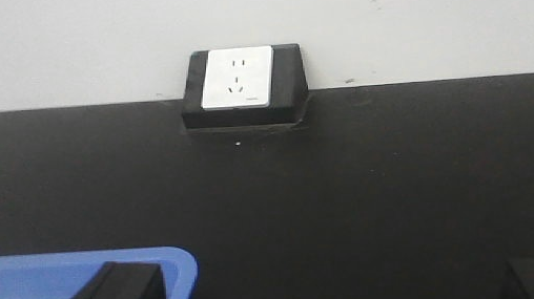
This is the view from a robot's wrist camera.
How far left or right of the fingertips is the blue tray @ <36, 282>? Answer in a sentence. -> To line the gripper up with the blue tray @ <36, 282>, it needs to move 24.1 centimeters to the left.
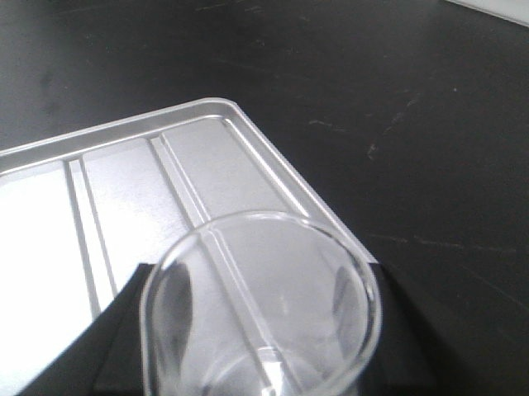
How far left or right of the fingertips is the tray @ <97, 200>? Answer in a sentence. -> To line the gripper up with the tray @ <97, 200>, it needs to move 7.6 centimeters to the left.
